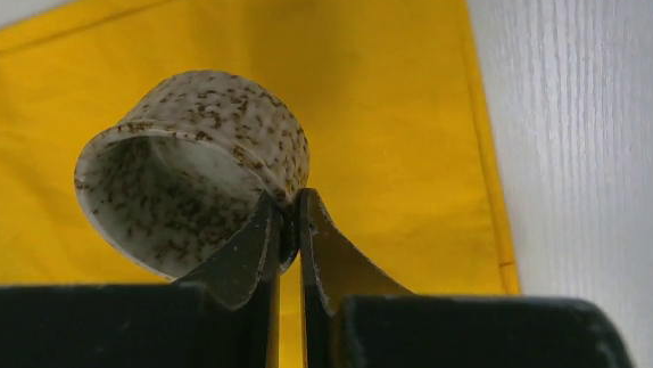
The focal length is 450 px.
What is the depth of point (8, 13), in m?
0.235
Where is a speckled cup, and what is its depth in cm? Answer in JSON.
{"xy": [168, 181], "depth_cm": 16.7}
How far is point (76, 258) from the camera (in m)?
0.296
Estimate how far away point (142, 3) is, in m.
0.213
